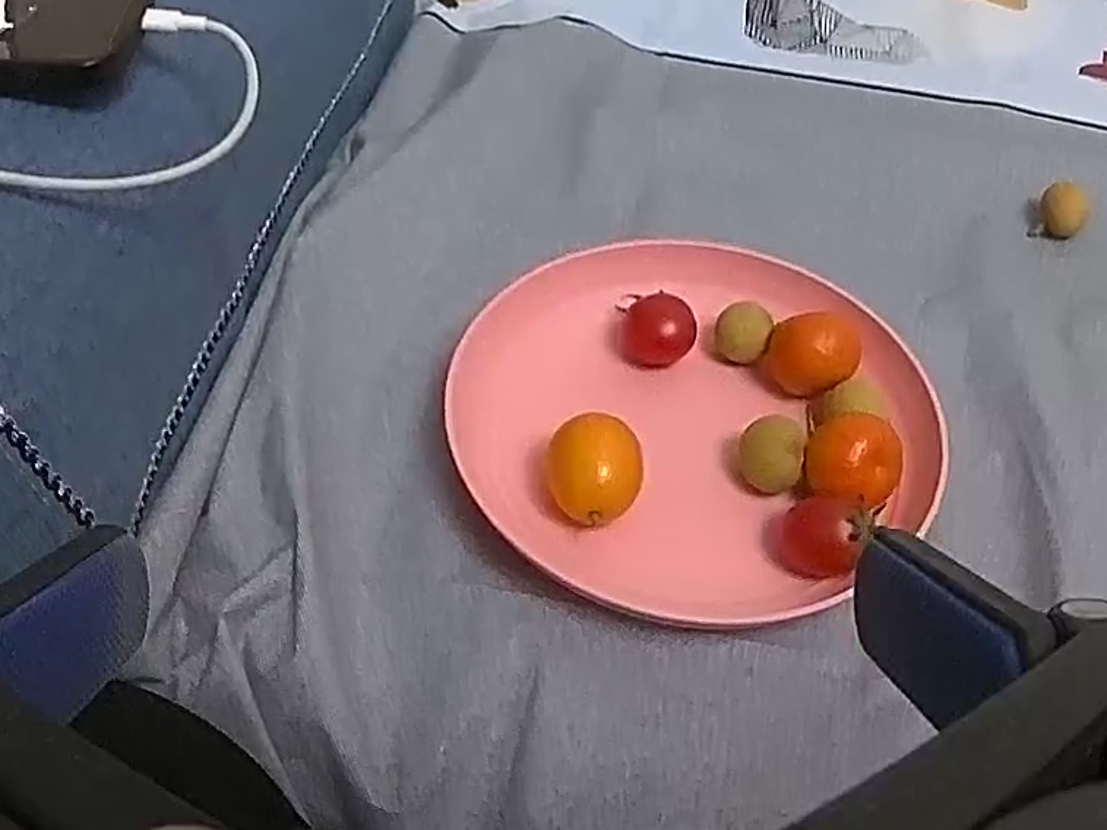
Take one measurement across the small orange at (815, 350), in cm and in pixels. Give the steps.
True size ~ 4.2 cm
Edges: (764, 368), (859, 336)
Apparent size = sqrt((859 - 764)**2 + (368 - 336)**2) = 100 px
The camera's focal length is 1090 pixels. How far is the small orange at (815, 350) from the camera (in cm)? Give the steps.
Distance from the camera = focal length * true size / apparent size = 1090 * 4.2 / 100 = 45.8 cm
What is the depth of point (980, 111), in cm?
61.4
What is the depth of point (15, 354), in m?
0.288
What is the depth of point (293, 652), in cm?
33.9
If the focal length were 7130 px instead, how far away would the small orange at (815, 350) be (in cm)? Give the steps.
Distance from the camera = focal length * true size / apparent size = 7130 * 4.2 / 100 = 299.5 cm
